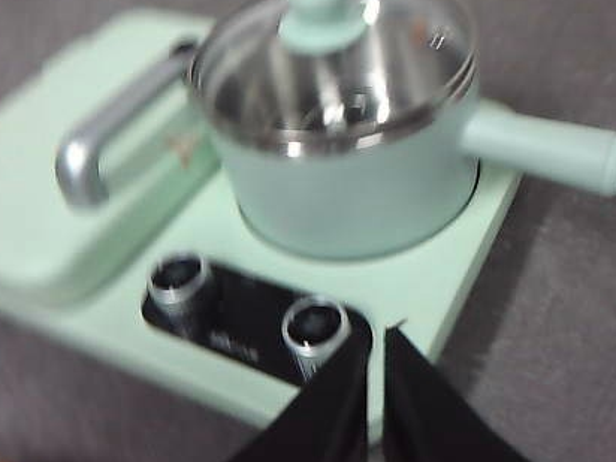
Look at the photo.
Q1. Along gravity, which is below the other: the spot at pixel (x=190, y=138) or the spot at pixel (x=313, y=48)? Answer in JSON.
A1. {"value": "spot at pixel (x=190, y=138)"}

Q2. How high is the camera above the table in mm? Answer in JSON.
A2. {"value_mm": 341}

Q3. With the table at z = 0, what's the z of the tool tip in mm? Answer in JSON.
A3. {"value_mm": 235}

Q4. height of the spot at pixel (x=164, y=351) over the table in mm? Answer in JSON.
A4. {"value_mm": 56}

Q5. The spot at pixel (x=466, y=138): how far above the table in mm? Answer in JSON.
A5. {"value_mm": 111}

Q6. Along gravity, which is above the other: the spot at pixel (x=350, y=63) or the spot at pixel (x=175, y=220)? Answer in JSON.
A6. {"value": "spot at pixel (x=350, y=63)"}

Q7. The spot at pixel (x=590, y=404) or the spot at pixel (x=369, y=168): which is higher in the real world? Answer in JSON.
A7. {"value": "spot at pixel (x=369, y=168)"}

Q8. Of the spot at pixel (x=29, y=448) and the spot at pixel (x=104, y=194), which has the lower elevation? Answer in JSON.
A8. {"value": "spot at pixel (x=29, y=448)"}

